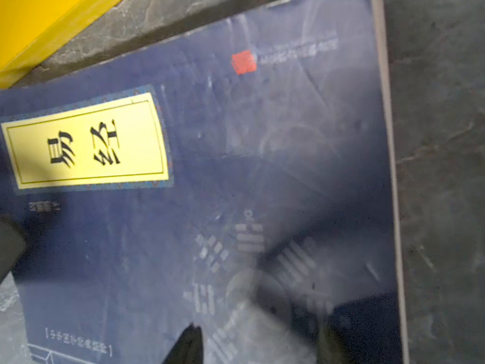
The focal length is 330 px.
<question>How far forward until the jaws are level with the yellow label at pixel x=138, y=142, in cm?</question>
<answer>Approximately 4.9 centimetres</answer>
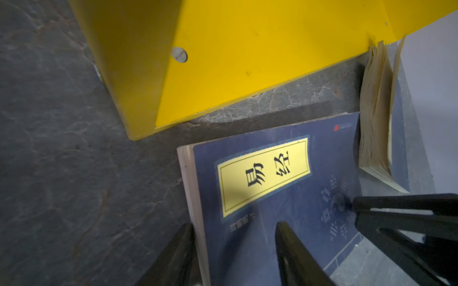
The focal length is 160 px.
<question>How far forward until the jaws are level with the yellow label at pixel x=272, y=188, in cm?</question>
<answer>Approximately 3.0 centimetres</answer>
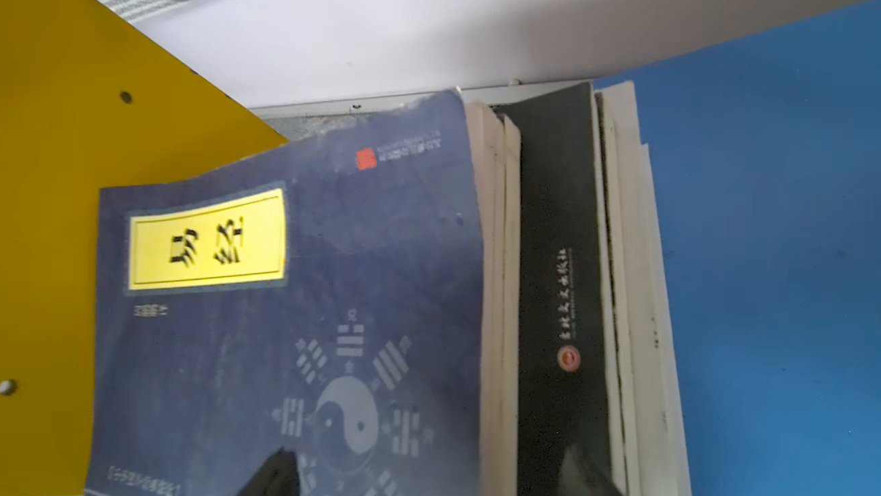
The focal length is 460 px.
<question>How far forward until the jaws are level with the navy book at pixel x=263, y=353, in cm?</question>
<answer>Approximately 5.8 centimetres</answer>
